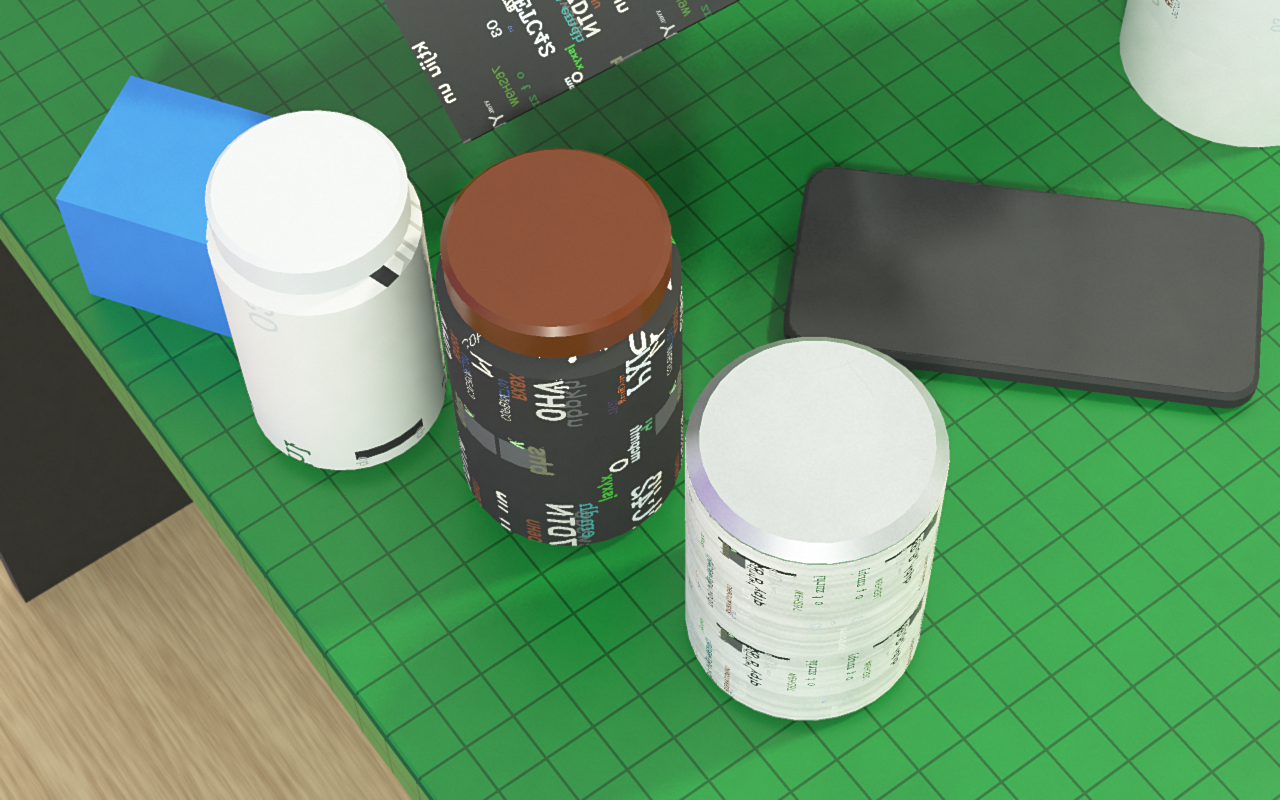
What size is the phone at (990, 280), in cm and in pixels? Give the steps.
True span: about 15.8 cm
Opposite edges: (794, 256), (1261, 315)
Span in pixels = sqrt((1261 - 794)^2 + (315 - 256)^2) = 471 px
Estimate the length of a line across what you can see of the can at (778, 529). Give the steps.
True span: about 7.2 cm
Opposite edges: (685, 529), (937, 529)
Span in pixels = 937 - 685 = 252 px
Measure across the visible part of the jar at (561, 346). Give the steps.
True span: about 7.0 cm
Opposite edges: (445, 348), (682, 345)
Span in pixels = sqrt((682 - 445)^2 + (348 - 345)^2) = 237 px
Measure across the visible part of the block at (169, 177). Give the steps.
True span: about 7.6 cm
Opposite edges: (132, 306), (194, 94)
Span in pixels = sqrt((194 - 132)^2 + (306 - 94)^2) = 221 px
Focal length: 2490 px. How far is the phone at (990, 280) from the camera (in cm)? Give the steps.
Distance = focal length * true span / span in pixels = 2490 * 15.8 / 471 = 83.5 cm
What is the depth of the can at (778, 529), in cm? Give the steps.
Distance = focal length * true span / span in pixels = 2490 * 7.2 / 252 = 71.1 cm
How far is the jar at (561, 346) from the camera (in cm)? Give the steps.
Distance = focal length * true span / span in pixels = 2490 * 7.0 / 237 = 73.5 cm
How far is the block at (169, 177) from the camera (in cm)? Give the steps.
Distance = focal length * true span / span in pixels = 2490 * 7.6 / 221 = 85.6 cm
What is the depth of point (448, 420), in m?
0.83
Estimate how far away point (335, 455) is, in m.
0.80
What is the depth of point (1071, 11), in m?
0.92
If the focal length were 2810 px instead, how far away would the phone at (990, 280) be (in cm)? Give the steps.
Distance = focal length * true span / span in pixels = 2810 * 15.8 / 471 = 94.3 cm
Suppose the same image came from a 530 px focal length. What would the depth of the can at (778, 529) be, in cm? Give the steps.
Distance = focal length * true span / span in pixels = 530 * 7.2 / 252 = 15.1 cm
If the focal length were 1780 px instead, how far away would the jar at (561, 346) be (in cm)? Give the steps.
Distance = focal length * true span / span in pixels = 1780 * 7.0 / 237 = 52.6 cm
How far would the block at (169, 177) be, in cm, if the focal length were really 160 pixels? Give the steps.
Distance = focal length * true span / span in pixels = 160 * 7.6 / 221 = 5.5 cm
